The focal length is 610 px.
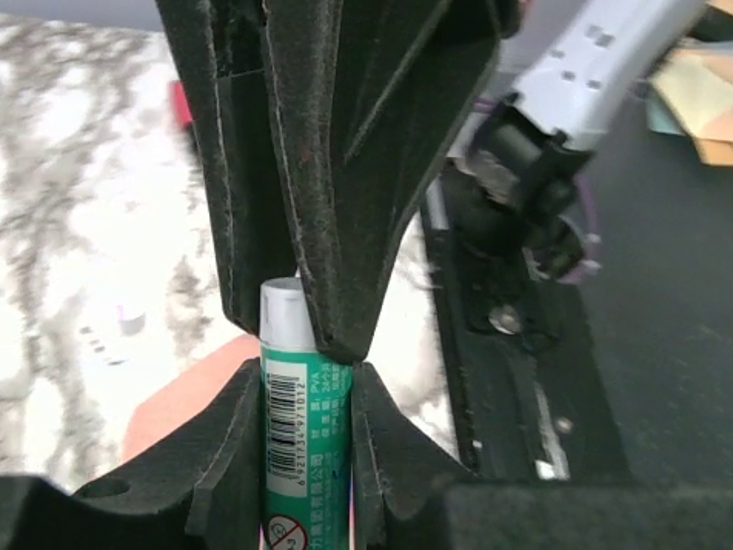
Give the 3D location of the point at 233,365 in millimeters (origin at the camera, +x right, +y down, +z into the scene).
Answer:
(-100, 68, 446)

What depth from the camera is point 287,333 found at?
0.12 meters

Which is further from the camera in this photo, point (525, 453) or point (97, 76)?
point (97, 76)

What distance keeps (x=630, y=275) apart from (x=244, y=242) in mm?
545

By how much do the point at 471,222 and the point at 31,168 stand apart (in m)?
0.39

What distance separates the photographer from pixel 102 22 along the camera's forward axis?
0.66 m

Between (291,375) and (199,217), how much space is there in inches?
16.87

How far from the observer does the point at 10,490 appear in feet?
0.10

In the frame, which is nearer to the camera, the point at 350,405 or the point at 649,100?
the point at 350,405

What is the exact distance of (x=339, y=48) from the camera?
0.358 feet

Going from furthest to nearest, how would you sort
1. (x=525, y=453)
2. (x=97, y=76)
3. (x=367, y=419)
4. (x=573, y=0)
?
(x=573, y=0), (x=97, y=76), (x=525, y=453), (x=367, y=419)

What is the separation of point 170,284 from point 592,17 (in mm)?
357

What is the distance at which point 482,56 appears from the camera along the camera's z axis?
13.6cm

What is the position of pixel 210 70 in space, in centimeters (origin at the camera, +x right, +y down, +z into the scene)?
(-2.8, -3.6, 10.7)

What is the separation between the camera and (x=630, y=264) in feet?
1.96

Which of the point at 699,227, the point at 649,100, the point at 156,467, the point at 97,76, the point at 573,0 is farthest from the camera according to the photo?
the point at 649,100

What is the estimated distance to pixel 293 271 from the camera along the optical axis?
0.424ft

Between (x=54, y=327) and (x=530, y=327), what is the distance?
381 mm

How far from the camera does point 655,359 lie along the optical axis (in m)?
0.53

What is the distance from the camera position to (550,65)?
1.398ft

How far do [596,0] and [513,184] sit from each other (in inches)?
5.08

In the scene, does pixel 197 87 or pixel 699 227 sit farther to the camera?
pixel 699 227

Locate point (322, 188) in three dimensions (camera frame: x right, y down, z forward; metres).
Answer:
(-0.008, -0.015, 0.107)
